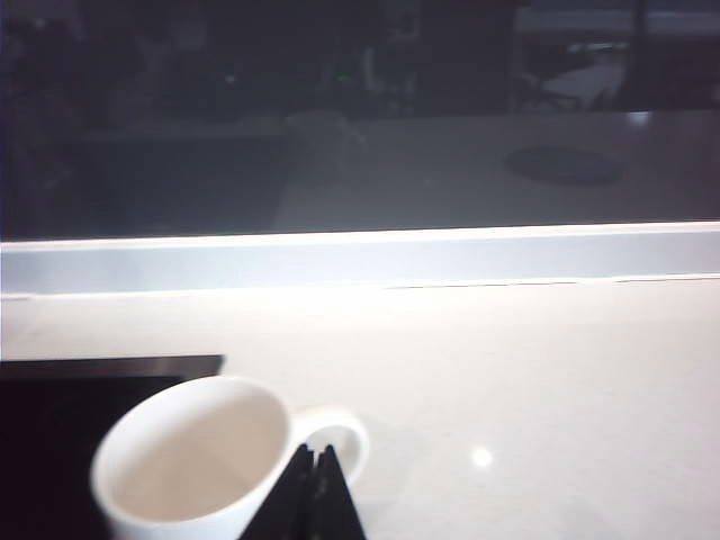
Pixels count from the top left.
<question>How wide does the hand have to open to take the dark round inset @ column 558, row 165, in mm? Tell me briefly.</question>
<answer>It measures about 35mm.</answer>
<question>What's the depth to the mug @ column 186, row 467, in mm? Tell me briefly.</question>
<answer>262mm, roughly.</answer>
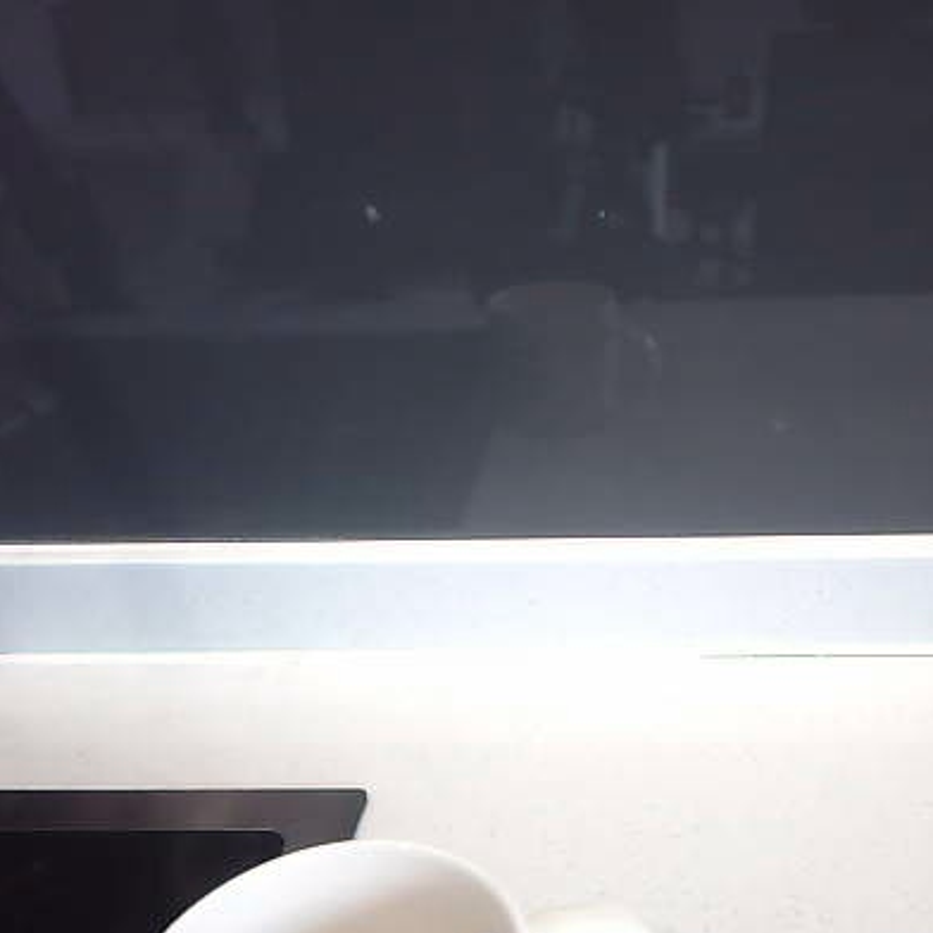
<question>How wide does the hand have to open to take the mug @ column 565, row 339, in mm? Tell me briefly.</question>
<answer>It measures about 71mm.</answer>
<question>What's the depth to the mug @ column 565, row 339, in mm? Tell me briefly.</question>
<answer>484mm, roughly.</answer>
